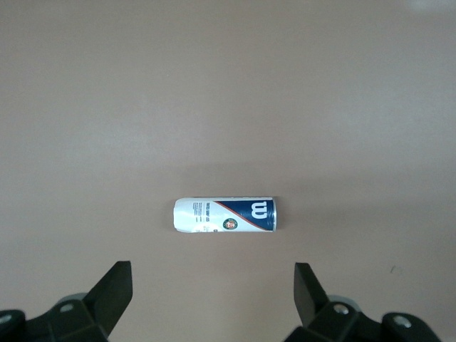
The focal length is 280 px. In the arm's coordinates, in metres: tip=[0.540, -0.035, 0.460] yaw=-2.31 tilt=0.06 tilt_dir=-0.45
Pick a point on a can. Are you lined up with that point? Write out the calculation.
Can: at (225, 215)
Going straight down, the gripper lands at: (229, 197)
Error right in the picture ≈ -0.008 m
Error up in the picture ≈ -0.033 m
Picture right, in the arm's axes = (cos(yaw), sin(yaw)) = (cos(-2.31), sin(-2.31)) = (-0.674, -0.739)
Picture up, in the arm's axes = (-sin(yaw), cos(yaw)) = (0.739, -0.674)
Move = error right × picture right + error up × picture up = -0.008 × (-0.674, -0.739) + (-0.033) × (0.739, -0.674) = (-0.019, 0.028) m
Target = tip + move = (0.540, -0.035) + (-0.019, 0.028) = (0.521, -0.007) m
Distance to move = √((-0.019)² + 0.028²) = 0.034 m
Lined up (within 0.02 m)? 0.034 ≥ 0.02, so no
